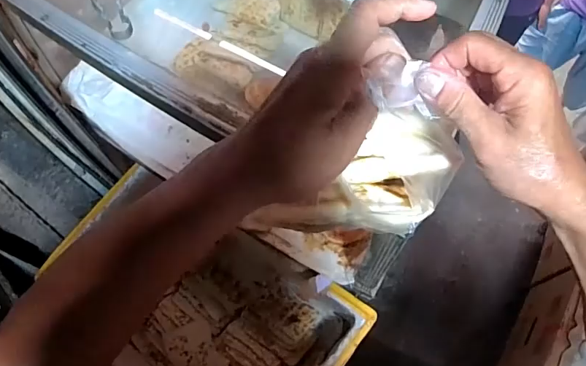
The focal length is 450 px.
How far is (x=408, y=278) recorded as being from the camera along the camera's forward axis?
1.55 m

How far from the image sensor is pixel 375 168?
13.28 inches

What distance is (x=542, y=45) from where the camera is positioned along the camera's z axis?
116.4cm

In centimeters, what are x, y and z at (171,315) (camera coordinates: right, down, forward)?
(-29.4, 32.3, 101.9)

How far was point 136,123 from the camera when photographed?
885mm

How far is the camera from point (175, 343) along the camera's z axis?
97.6cm

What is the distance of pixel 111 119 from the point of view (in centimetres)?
86.7

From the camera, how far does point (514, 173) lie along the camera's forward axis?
24.2 cm

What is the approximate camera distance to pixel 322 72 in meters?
0.24

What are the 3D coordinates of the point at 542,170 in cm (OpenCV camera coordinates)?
(14.5, -0.3, 23.5)

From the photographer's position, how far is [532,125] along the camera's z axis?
23.1cm
